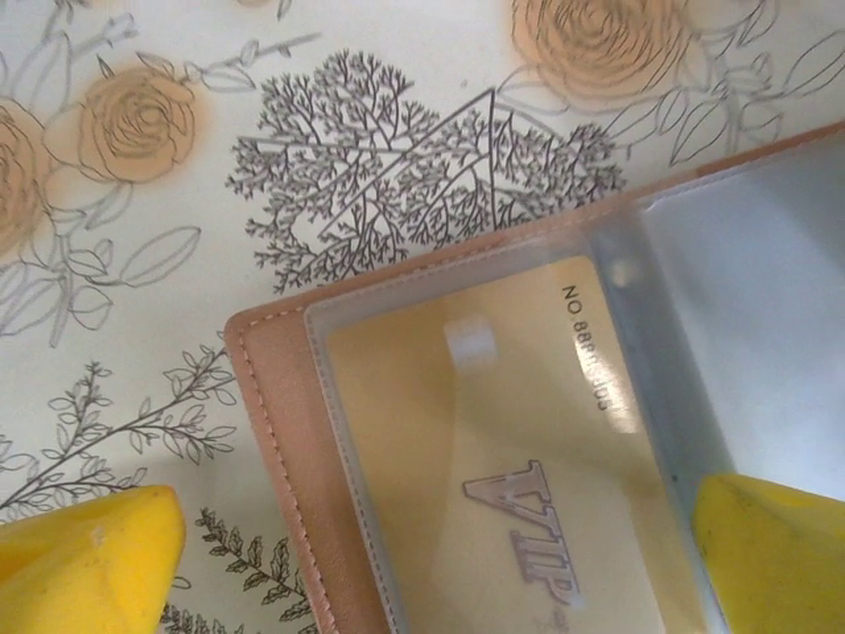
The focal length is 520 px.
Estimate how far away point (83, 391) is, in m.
0.11
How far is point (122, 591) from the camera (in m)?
0.08
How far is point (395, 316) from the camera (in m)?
0.10
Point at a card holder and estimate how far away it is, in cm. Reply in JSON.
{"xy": [491, 419], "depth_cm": 10.0}
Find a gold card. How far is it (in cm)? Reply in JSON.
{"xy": [511, 482], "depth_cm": 9.9}
